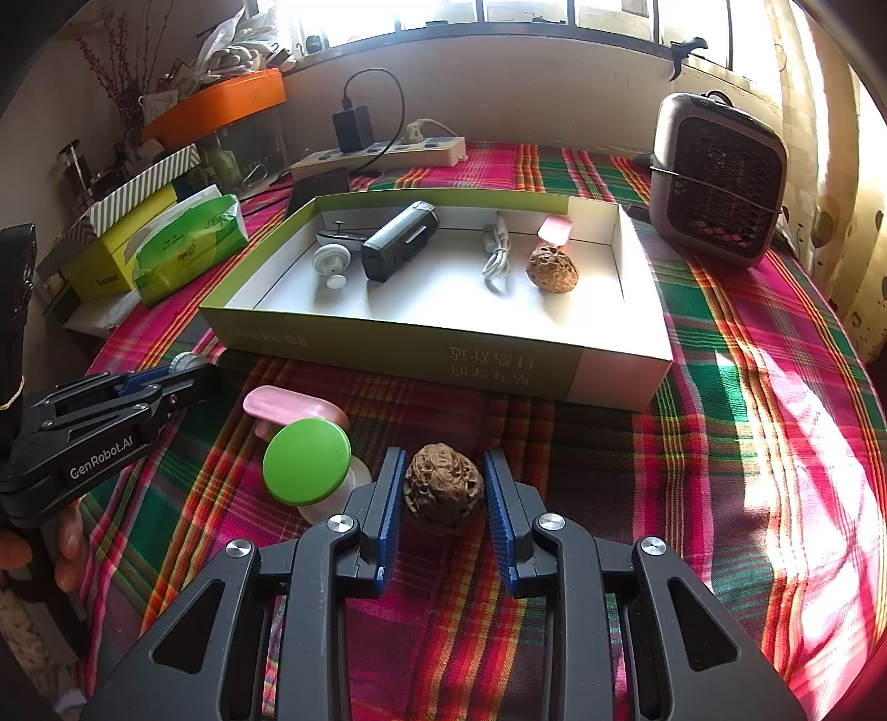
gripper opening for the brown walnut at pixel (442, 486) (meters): 0.03
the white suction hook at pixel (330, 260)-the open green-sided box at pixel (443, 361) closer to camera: open green-sided box
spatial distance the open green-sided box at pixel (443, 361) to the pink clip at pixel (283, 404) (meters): 0.07
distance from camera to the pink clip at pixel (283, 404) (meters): 0.13
